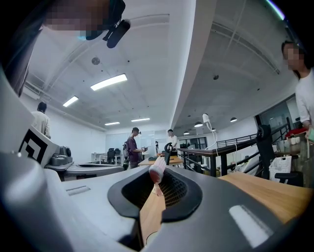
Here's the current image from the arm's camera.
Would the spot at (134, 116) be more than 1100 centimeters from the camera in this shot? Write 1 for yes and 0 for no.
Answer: 0
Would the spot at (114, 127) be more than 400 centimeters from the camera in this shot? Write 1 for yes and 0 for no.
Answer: 1
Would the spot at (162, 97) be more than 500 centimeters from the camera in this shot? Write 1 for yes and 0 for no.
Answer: 0
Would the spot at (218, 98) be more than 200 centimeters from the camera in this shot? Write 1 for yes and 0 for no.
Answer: 1
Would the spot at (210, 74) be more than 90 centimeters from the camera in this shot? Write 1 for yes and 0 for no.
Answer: 1
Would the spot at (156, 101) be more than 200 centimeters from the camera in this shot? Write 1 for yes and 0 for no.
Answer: 1
